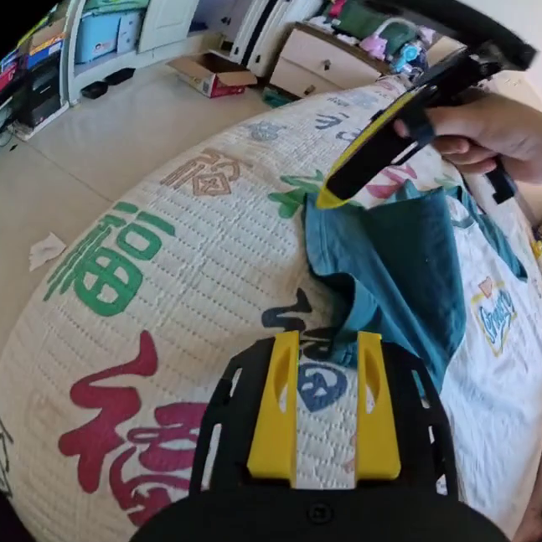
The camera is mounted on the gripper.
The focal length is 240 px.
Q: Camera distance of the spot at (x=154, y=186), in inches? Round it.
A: Approximately 9 in
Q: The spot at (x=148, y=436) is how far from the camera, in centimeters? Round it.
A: Approximately 12 cm
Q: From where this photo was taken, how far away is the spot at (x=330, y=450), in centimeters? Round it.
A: Approximately 14 cm
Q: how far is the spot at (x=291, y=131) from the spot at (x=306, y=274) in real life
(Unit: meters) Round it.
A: Approximately 0.26 m
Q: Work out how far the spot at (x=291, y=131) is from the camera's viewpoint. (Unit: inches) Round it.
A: Approximately 14 in
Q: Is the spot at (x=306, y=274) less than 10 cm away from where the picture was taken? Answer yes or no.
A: No
